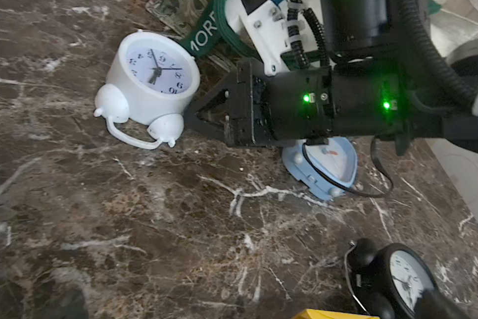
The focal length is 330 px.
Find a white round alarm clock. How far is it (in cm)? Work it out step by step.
Pixel: (151, 86)
Opposite edges: (125, 142), (173, 40)
Size in the image = √((173 − 125)² + (142 − 40)²) = 113 px
Actual size ≈ 11.2 cm
Depth = focal length × actual size / size in the image = 330 × 11.2 / 113 = 32.7 cm
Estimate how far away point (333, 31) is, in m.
0.239
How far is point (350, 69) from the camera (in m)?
0.249
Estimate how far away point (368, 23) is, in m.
0.222
